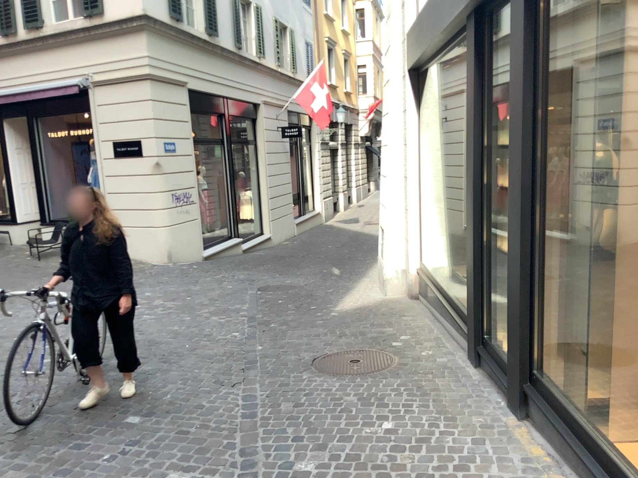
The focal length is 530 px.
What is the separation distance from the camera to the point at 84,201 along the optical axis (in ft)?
12.4

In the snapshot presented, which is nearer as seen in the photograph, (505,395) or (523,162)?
(523,162)

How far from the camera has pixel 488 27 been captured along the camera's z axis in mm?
3787

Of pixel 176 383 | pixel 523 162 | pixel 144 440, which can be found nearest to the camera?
pixel 523 162

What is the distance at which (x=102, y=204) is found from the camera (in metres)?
3.83

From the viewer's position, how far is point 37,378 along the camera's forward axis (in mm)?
4273

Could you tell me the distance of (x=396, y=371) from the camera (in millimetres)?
4285

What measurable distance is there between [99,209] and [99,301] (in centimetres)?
66

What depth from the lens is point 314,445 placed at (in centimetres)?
309

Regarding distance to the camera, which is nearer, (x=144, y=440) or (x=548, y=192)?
(x=548, y=192)

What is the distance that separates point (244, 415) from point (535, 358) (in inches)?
75.7

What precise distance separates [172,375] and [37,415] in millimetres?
1081

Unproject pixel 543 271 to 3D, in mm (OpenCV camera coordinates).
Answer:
(1348, 189, 3096)

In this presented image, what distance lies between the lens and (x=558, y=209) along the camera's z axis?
3.11 m

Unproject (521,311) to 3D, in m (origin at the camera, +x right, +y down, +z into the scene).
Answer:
(1.22, 0.42, 3.10)

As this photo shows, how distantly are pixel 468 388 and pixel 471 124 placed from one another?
1957 mm

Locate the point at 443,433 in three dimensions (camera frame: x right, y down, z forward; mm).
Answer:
(759, 1133, 3078)

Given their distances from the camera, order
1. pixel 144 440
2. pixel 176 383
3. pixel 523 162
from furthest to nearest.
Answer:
pixel 176 383 → pixel 144 440 → pixel 523 162

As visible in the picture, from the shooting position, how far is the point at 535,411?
3072 millimetres

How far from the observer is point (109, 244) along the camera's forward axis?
3.79m

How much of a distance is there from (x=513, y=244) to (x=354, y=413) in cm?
150

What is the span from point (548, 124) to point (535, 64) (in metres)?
0.34
